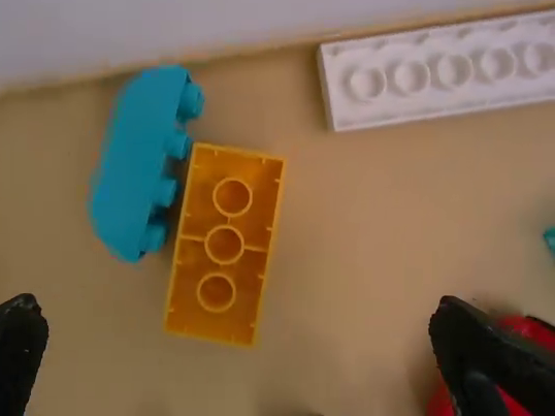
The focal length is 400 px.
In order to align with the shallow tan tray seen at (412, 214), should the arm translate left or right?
My answer: right.
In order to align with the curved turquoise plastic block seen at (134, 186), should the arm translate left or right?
My answer: left.
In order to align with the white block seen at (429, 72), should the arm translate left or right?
My answer: right.
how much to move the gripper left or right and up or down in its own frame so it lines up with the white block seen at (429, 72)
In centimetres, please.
Go 7.1 centimetres to the right and 4.1 centimetres up.
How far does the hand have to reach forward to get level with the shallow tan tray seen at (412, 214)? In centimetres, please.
Looks like 6.6 centimetres.
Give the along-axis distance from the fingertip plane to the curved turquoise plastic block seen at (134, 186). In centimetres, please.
About 4.3 centimetres.
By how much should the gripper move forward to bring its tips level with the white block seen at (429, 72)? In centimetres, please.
The white block seen at (429, 72): 7.7 centimetres.
